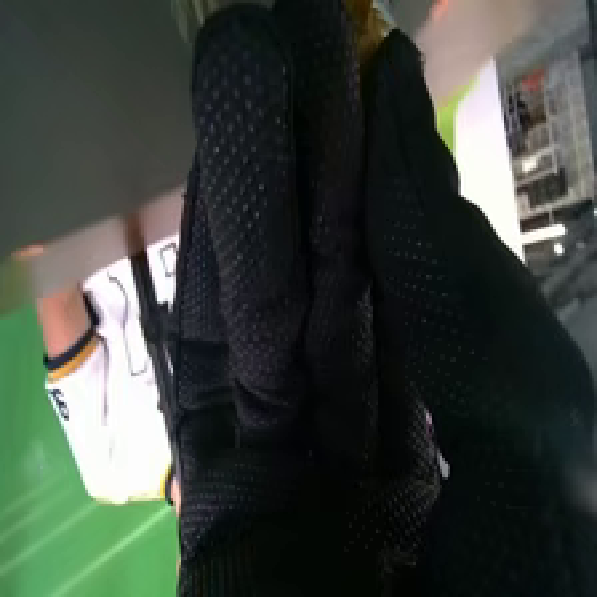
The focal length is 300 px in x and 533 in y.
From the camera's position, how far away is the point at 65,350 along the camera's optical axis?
525 mm

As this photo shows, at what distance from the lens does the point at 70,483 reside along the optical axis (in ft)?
2.85

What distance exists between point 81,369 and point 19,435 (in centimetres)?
49.9

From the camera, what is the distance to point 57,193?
0.544 ft

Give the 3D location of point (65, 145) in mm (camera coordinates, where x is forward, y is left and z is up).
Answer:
(142, 113, 41)

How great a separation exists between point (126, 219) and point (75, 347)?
0.41 metres

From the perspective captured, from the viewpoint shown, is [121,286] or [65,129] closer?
[65,129]

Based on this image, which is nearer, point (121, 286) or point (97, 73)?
point (97, 73)

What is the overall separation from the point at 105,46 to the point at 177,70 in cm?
3.4

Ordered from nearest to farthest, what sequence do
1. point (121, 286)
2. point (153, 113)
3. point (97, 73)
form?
point (97, 73)
point (153, 113)
point (121, 286)

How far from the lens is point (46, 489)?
848 mm

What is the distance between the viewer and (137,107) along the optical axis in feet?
0.49

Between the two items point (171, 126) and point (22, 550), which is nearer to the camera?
point (171, 126)

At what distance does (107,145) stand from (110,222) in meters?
0.08

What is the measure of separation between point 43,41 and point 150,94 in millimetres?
47

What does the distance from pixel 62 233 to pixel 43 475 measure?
3.000 ft

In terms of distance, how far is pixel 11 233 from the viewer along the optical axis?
174 mm

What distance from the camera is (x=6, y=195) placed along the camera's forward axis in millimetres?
147

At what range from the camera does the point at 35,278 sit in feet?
0.81

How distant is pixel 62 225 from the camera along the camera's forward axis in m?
0.19

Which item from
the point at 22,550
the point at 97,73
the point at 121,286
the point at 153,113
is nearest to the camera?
the point at 97,73

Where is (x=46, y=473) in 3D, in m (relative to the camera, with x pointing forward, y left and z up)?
(0.849, 0.725, -0.283)

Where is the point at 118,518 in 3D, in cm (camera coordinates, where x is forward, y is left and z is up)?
(91.3, 56.0, -38.2)
